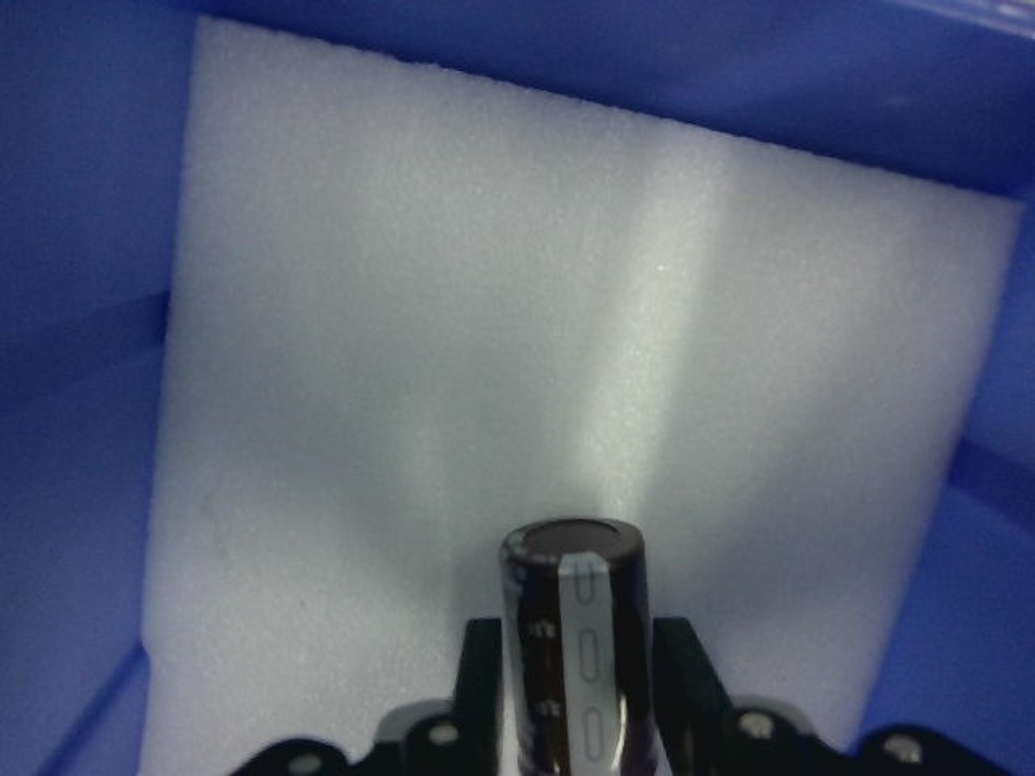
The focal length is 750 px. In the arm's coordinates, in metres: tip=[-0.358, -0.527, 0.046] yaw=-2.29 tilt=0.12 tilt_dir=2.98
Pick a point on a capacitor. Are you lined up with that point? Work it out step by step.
Capacitor: pixel (573, 569)
Going straight down, the gripper lands at: (577, 664)
Gap right in the picture ≈ -0.003 m
Gap up in the picture ≈ 0.028 m
Picture right, in the arm's axes = (cos(yaw), sin(yaw)) = (cos(-2.29), sin(-2.29)) = (-0.659, -0.752)
Picture up, in the arm's axes = (-sin(yaw), cos(yaw)) = (0.752, -0.659)
Move = gap right × picture right + gap up × picture up = -0.003 × (-0.659, -0.752) + 0.028 × (0.752, -0.659) = (0.023, -0.016) m
Goal = tip + move = (-0.358, -0.527) + (0.023, -0.016) = (-0.335, -0.543) m
Length of the move = √(0.023² + (-0.016)²) = 0.028 m
Lined up (within 0.02 m)? 0.028 ≥ 0.02, so no
